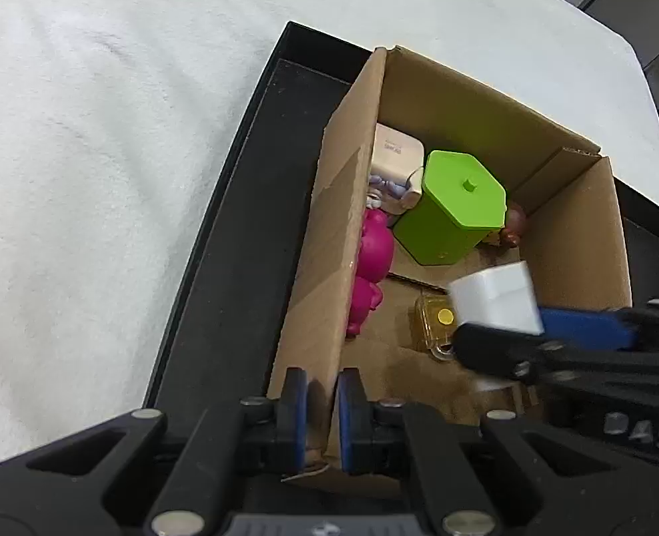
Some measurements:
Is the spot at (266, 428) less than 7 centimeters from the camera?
no

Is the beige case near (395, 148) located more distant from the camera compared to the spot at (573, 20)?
no

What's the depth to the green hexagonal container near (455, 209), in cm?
It's about 24.4 centimeters away.

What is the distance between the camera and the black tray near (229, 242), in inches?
10.0 inches.

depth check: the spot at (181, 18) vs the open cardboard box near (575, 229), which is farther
My answer is the spot at (181, 18).

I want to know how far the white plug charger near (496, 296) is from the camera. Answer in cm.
Depth: 17.4 centimeters.

